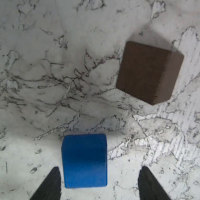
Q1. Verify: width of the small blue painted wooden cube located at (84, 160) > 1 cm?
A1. yes

